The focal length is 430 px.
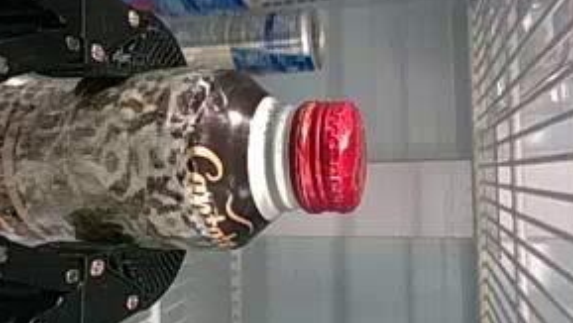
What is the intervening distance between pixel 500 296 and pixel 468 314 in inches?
4.31

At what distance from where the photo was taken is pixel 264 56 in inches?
14.06

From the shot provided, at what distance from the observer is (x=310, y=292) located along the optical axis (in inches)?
20.38

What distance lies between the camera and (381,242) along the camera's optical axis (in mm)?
492

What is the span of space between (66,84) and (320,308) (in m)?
0.428

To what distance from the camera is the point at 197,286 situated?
1.519 feet

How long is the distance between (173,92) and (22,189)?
0.062 metres

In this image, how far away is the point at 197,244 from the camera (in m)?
0.140

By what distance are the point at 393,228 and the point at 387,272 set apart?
57mm

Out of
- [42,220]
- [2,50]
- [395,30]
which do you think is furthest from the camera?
[395,30]

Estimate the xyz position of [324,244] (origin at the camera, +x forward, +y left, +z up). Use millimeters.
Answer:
(514, -46, -99)

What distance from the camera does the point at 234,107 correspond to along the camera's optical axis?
0.131m

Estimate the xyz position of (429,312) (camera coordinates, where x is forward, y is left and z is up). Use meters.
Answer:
(0.473, -0.161, -0.170)

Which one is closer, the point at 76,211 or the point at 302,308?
the point at 76,211

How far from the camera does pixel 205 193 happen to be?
126 millimetres

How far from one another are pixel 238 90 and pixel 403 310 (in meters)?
0.424

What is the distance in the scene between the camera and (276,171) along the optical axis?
5.16 inches

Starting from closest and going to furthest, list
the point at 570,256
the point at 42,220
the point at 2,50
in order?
the point at 2,50, the point at 42,220, the point at 570,256

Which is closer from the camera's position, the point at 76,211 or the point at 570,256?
the point at 76,211

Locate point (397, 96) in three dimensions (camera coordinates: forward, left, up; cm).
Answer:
(48.4, -12.8, 7.5)

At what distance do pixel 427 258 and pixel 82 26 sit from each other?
0.436 m

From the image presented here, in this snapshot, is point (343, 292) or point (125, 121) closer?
point (125, 121)

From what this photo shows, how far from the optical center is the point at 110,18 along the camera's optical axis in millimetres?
140
